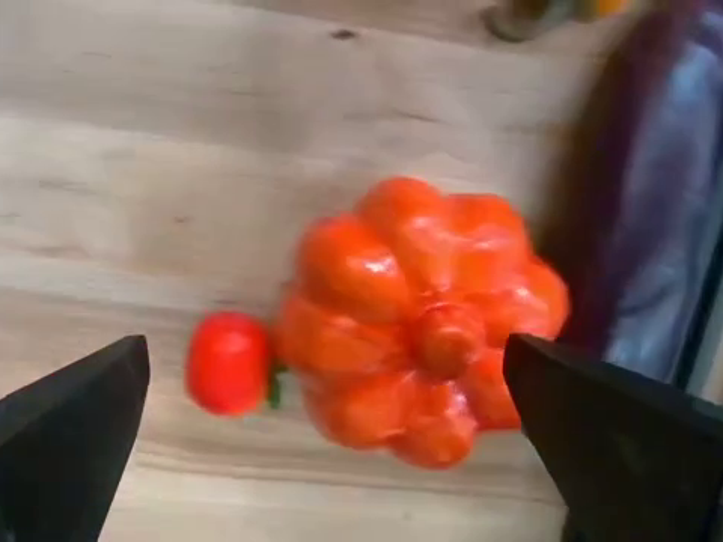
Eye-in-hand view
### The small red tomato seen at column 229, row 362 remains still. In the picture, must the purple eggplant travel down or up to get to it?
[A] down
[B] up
[A] down

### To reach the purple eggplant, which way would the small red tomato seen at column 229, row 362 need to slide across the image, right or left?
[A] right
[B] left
[A] right

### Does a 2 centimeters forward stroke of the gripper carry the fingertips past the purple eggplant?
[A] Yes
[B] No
[B] No

